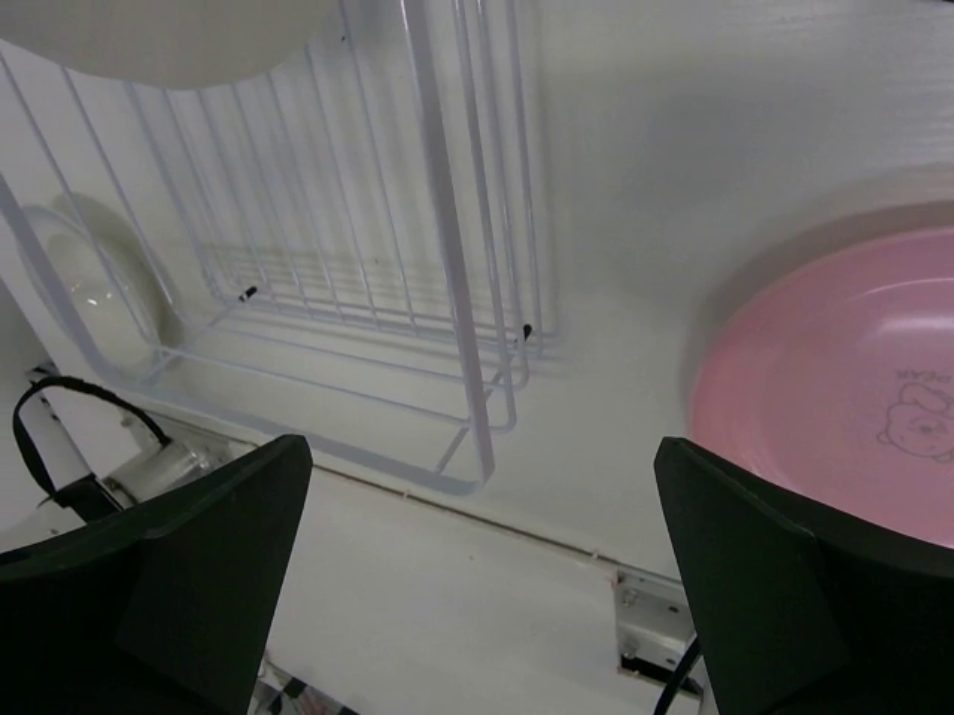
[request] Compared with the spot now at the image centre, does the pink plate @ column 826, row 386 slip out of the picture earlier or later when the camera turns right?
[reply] later
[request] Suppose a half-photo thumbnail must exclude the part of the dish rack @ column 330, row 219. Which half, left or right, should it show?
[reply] right
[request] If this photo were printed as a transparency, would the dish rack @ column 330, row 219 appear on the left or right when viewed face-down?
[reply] right
